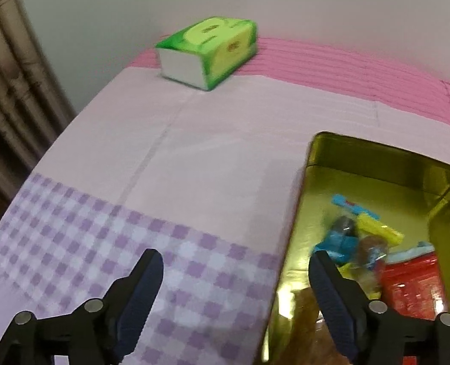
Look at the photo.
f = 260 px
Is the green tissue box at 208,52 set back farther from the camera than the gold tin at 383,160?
Yep
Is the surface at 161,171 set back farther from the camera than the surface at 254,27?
Nope
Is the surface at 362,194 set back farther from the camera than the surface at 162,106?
Nope
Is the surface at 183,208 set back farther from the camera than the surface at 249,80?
Nope
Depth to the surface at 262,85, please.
13.2in
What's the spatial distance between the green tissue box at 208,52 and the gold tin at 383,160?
9.4in
